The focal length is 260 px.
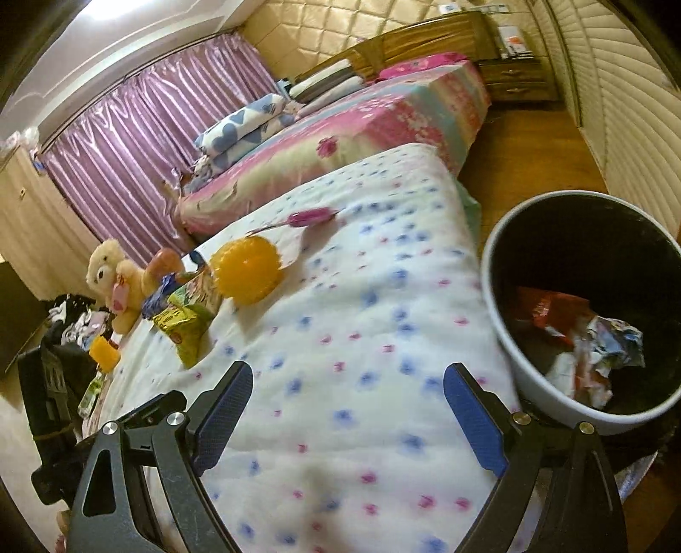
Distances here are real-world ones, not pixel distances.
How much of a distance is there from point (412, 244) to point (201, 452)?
0.586 ft

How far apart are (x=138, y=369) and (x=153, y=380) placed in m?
0.093

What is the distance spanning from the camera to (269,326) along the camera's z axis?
0.688 feet

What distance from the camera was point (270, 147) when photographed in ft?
3.288

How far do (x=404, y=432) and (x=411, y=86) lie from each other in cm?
110.2

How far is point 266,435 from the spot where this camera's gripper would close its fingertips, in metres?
0.073

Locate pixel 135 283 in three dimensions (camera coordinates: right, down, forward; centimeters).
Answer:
(-49.1, -2.1, 47.3)

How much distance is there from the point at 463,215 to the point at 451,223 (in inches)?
1.26

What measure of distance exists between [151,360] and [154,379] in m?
0.054

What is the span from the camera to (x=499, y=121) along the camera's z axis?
127.2cm

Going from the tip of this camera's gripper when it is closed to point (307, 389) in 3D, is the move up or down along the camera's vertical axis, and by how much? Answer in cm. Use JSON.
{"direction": "down", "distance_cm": 2.2}

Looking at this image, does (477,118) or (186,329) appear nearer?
(186,329)

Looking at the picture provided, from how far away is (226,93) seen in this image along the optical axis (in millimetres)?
2071

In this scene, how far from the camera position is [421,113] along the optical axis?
26.69 inches

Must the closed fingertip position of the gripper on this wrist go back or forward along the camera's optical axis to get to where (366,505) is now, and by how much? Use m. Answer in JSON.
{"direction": "back", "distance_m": 0.039}

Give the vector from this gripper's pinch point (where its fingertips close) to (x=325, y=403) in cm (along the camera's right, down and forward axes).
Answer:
(-1.2, 2.5, 0.9)

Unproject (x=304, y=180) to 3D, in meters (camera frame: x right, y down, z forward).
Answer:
(-0.115, -0.317, 0.693)

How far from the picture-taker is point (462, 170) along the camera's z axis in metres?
1.060

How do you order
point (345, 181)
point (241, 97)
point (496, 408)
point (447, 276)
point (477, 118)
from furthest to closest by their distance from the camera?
point (241, 97) > point (477, 118) > point (345, 181) > point (447, 276) > point (496, 408)

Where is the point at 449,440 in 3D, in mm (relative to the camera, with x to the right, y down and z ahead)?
(46, 65, 95)

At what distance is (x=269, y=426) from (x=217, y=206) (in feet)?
4.251

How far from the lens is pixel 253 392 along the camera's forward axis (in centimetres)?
16.9

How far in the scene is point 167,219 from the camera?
2.018 metres

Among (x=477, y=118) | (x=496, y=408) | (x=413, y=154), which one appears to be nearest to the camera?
(x=496, y=408)

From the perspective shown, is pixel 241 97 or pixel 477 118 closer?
pixel 477 118

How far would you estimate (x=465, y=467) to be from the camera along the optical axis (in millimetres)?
84

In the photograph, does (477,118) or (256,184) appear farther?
(477,118)
